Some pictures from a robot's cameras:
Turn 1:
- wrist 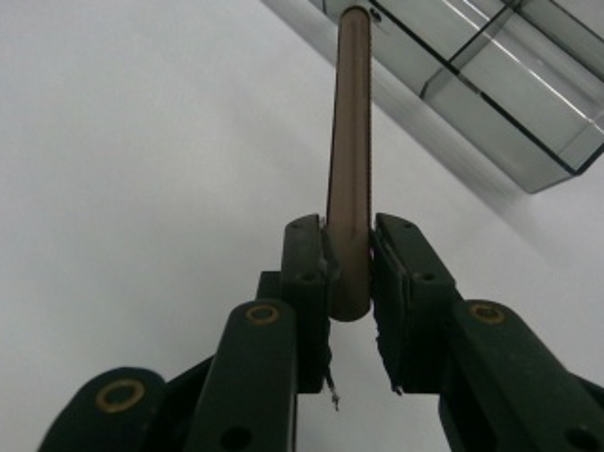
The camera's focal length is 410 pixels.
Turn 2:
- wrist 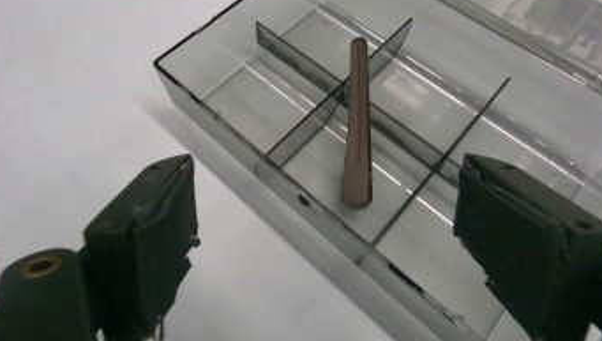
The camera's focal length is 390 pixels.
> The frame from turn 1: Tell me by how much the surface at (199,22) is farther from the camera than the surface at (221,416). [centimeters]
15.3 cm
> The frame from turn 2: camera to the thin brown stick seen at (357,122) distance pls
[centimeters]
18.0 cm
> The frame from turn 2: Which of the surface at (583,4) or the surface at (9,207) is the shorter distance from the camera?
The surface at (9,207)
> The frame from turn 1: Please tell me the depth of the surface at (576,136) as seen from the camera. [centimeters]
17.6 cm
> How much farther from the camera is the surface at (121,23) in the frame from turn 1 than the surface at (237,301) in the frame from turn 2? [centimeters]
3.7 cm
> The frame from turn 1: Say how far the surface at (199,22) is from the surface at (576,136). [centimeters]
18.4 cm
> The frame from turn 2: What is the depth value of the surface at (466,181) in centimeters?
9.5 cm
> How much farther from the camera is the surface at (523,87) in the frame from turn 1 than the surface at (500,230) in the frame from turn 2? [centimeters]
9.9 cm
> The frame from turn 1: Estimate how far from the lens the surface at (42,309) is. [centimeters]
18.8 cm
